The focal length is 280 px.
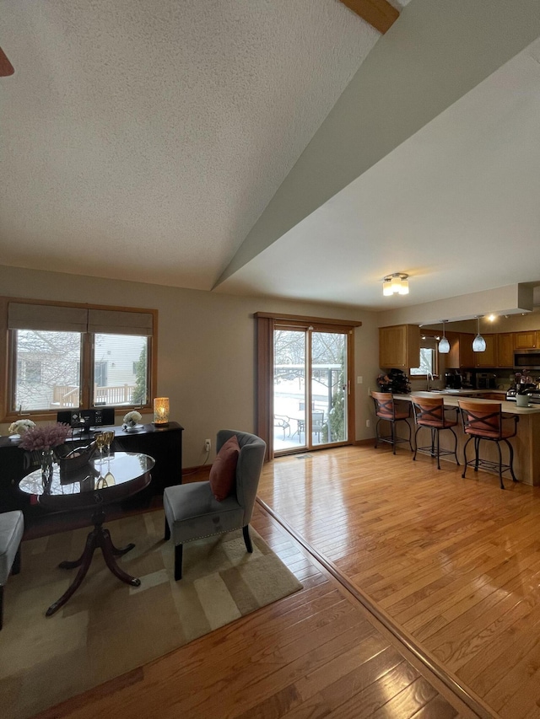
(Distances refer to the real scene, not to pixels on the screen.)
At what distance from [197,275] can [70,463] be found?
7.52ft

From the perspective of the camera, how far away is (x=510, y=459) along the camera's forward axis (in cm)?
345

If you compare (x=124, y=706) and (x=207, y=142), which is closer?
(x=124, y=706)

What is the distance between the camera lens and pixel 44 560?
2.07 meters

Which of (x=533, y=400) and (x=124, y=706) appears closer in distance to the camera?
(x=124, y=706)

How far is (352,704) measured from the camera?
1188 mm

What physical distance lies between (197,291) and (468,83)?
324 cm

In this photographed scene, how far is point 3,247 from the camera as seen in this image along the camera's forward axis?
2.59 m

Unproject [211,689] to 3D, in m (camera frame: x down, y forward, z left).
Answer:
(1.46, 1.25, 0.26)

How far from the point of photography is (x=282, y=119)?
1.70 m

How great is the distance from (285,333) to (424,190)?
119 inches

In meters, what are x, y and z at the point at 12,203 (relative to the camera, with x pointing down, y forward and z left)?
(-1.16, 2.12, 1.92)

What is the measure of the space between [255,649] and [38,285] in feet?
11.9

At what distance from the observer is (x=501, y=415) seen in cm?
342

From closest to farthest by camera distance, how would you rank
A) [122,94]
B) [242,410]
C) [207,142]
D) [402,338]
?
[122,94], [207,142], [242,410], [402,338]

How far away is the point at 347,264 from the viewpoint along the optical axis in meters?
2.84

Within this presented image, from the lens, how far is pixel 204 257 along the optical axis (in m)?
3.00

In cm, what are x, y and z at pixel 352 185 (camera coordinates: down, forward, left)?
(-96, 156, -45)

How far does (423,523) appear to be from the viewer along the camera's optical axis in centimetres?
253

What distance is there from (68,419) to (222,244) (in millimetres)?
2344

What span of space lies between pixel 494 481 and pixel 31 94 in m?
5.30

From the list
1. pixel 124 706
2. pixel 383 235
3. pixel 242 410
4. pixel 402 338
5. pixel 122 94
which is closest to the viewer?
pixel 124 706

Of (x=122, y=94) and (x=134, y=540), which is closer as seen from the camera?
(x=122, y=94)
